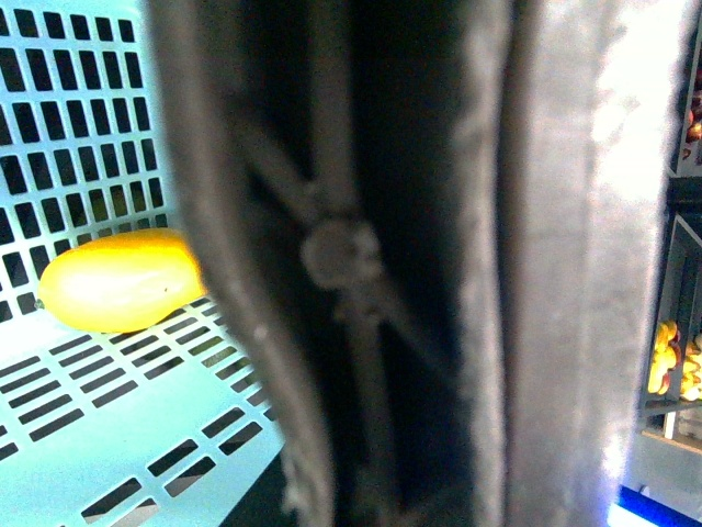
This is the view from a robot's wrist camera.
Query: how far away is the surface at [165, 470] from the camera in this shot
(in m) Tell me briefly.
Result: From where the picture was taken, the surface at [165, 470] is about 0.196 m away.
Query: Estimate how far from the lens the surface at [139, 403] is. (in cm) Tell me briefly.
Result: The distance between the lens and the surface at [139, 403] is 23.3 cm.
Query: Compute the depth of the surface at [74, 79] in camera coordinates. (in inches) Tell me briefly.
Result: In this image, the depth of the surface at [74, 79] is roughly 9.5 in.
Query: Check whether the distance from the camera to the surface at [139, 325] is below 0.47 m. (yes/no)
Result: Yes.
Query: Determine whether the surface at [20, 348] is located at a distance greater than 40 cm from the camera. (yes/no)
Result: No.
